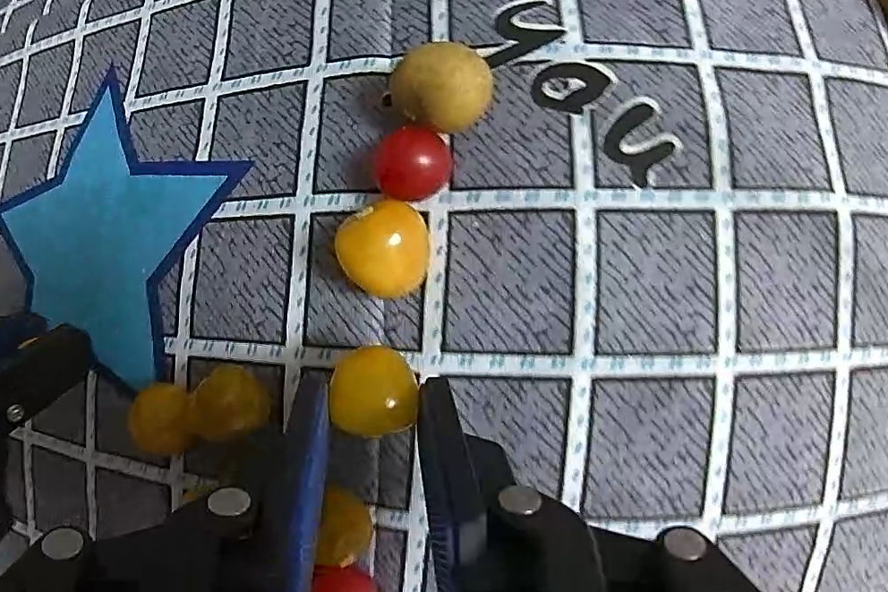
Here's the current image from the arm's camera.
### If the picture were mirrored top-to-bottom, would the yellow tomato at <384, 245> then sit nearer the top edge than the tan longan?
Yes

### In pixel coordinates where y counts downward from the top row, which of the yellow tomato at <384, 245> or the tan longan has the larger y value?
The yellow tomato

